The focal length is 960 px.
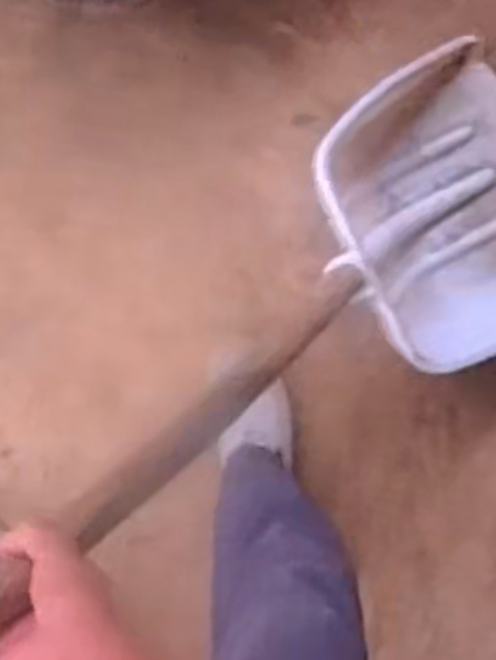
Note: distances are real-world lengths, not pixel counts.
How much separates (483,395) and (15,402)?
25.31 inches

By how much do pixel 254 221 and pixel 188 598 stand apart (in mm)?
483

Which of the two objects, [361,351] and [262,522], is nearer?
[262,522]

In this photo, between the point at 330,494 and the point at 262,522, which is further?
the point at 330,494

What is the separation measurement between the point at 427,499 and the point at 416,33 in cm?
64.3

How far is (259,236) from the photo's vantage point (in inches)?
49.23

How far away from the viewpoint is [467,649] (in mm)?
1416

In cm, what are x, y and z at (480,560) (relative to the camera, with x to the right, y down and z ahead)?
(31.6, 31.1, 140.9)

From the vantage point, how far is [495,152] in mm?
1309

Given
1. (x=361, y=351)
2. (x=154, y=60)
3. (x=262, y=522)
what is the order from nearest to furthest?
1. (x=262, y=522)
2. (x=154, y=60)
3. (x=361, y=351)

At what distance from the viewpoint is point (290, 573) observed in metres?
0.914

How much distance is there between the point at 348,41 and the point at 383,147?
0.567 feet

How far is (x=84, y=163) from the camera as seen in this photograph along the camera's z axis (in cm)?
120.1

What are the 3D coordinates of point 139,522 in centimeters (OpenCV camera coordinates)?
(-14.7, 25.2, 131.1)

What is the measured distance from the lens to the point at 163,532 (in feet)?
4.250

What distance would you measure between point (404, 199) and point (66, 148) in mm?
449

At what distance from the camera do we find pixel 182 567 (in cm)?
127.3

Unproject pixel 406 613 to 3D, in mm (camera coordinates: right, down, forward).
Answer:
(211, 379, 1394)

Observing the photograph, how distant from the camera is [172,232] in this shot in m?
1.199

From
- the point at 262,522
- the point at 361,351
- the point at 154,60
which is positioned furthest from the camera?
the point at 361,351

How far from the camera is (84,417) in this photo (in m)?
1.251

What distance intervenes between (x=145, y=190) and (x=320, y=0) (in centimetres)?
37.5
